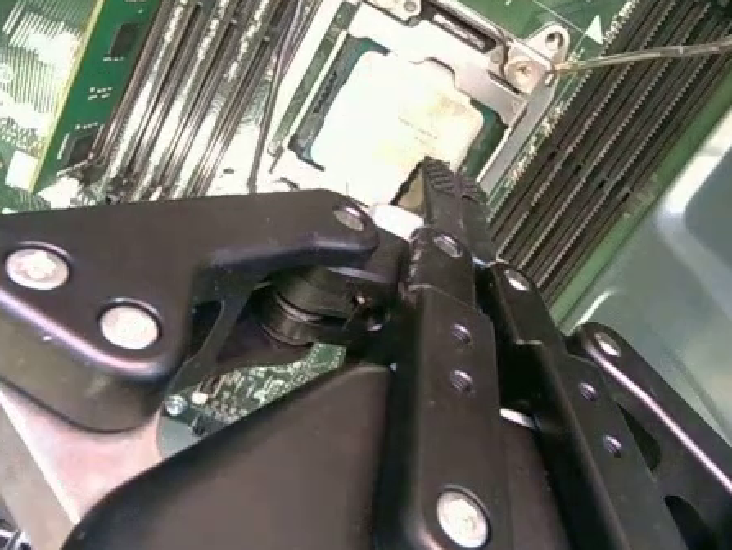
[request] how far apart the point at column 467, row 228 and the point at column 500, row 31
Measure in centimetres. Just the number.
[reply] 7.6
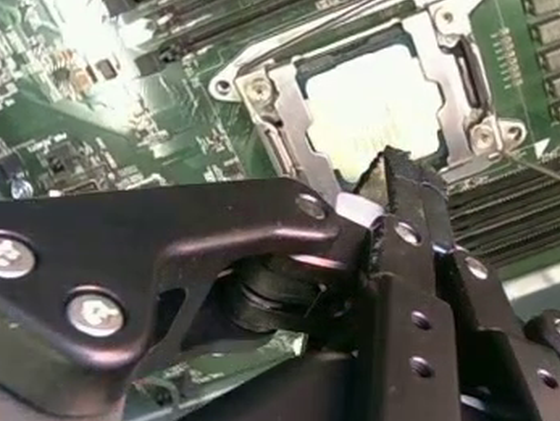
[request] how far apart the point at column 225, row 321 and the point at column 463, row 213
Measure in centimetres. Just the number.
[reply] 16.4
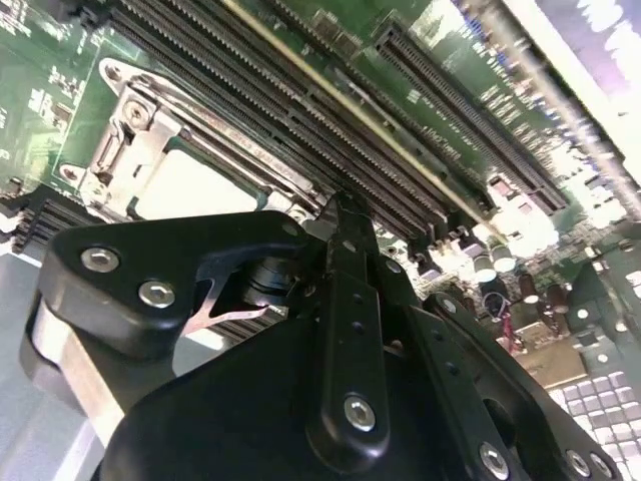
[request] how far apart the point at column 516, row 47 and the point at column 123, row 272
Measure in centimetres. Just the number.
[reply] 7.1
